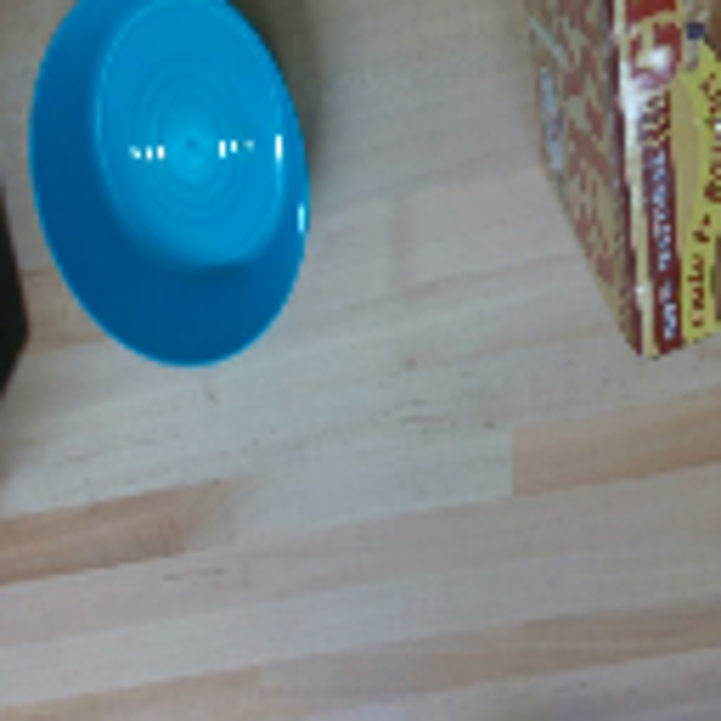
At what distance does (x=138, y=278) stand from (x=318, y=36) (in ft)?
0.450

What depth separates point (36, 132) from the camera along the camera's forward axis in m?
0.352

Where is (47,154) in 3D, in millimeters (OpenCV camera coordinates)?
(-159, -78, 357)

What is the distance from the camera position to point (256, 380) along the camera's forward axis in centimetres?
40.2

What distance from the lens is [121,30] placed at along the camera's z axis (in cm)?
35.9

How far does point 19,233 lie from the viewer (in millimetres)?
398

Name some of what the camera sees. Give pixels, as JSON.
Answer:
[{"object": "blue bowl", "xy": [171, 171]}, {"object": "red-yellow box", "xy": [633, 154]}]

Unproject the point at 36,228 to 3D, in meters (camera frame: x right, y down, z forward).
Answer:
(-0.182, -0.055, 0.394)

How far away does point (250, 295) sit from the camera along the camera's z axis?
14.73 inches

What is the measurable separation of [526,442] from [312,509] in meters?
0.132

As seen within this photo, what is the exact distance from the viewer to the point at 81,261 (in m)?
0.369

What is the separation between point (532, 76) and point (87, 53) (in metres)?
0.225

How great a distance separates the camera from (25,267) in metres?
0.391

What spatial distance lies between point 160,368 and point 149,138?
96mm

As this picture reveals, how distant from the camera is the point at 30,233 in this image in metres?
0.396
